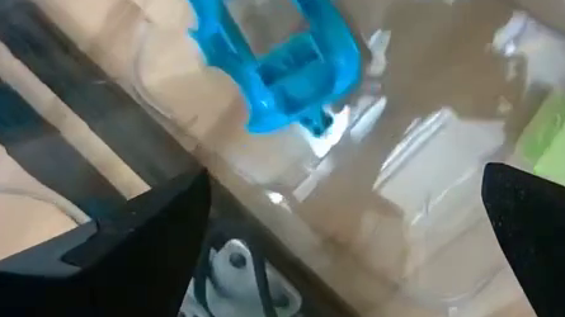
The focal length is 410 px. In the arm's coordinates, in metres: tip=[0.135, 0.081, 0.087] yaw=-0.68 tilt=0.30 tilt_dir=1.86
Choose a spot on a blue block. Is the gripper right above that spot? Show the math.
Blue block: pixel (258, 8)
Going straight down, the gripper lands at: (383, 116)
Gap right in the image: about -0.064 m
Gap up in the image: about 0.054 m
Image right, in the arm's axes = (cos(yaw), sin(yaw)) = (cos(-0.68), sin(-0.68)) = (0.778, -0.629)
Image up, in the arm's axes = (-sin(yaw), cos(yaw)) = (0.629, 0.778)
Move = gap right * image right + gap up * image up = -0.064 * (0.778, -0.629) + 0.054 * (0.629, 0.778) = (-0.016, 0.082) m
New position = tip + move = (0.135, 0.081) + (-0.016, 0.082) = (0.119, 0.163) m
Distance to move = sqrt((-0.016)^2 + 0.082^2) = 0.084 m
Lined up (within 0.02 m)? 0.084 >= 0.02, so no
